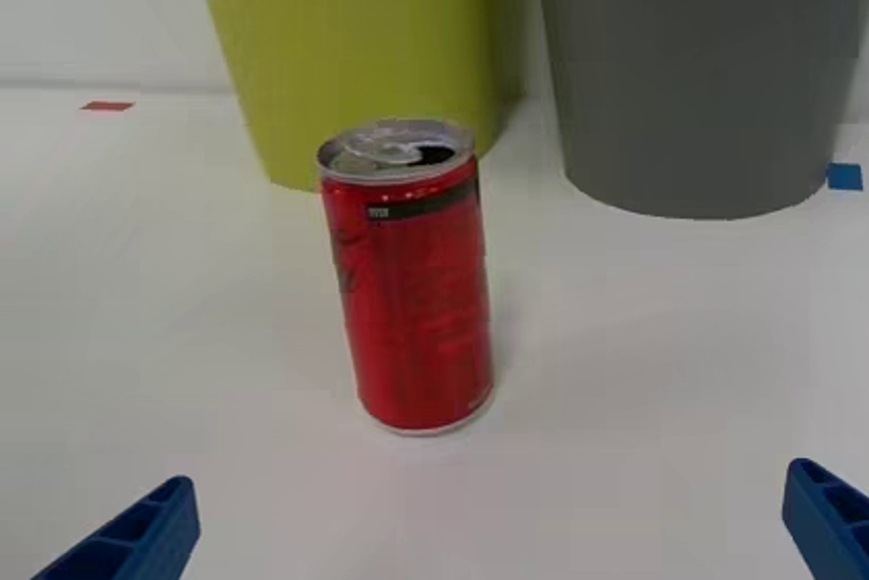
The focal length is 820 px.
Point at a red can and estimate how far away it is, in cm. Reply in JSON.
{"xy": [403, 221], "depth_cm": 24.8}
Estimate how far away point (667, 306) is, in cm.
35.9
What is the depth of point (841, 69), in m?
0.405
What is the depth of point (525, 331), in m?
0.350
